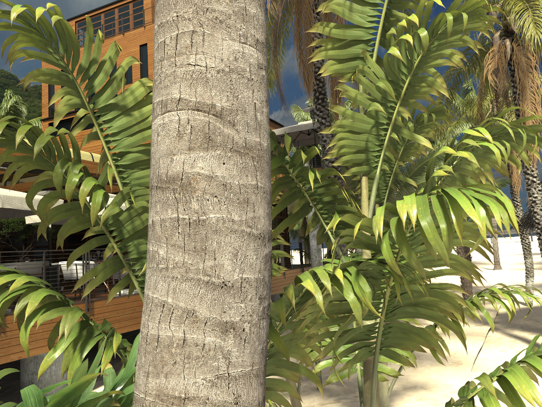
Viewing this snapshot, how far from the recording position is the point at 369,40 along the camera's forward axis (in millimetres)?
3335

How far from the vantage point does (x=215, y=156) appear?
54.4 inches

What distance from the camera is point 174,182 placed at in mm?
1388

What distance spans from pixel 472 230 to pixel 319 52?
1709mm

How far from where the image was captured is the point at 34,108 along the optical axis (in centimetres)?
4006

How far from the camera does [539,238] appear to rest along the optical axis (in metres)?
10.5

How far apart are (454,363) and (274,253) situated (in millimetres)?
6758

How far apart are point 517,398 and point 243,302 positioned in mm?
1881

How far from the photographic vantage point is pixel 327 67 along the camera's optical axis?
3417 mm

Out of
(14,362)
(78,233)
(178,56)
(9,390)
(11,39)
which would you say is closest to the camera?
(178,56)

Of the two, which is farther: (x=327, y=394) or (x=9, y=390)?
(x=9, y=390)

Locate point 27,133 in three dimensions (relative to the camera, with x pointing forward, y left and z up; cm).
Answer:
(249, 129, 32)

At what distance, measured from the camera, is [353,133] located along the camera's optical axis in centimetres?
326

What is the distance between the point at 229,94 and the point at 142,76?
97.4 feet

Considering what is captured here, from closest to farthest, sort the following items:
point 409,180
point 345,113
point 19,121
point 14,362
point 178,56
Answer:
point 178,56 < point 345,113 < point 409,180 < point 14,362 < point 19,121

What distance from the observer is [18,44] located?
8.98ft

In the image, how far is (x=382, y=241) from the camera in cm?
197

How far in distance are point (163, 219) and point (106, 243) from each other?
171cm

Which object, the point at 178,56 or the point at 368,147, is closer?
the point at 178,56

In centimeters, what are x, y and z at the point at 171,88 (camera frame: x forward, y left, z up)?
(145, 31, 33)

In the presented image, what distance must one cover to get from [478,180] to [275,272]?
240cm

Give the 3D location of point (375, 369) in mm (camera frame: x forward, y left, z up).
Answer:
(2883, -639, -1071)

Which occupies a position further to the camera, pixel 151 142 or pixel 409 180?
pixel 409 180
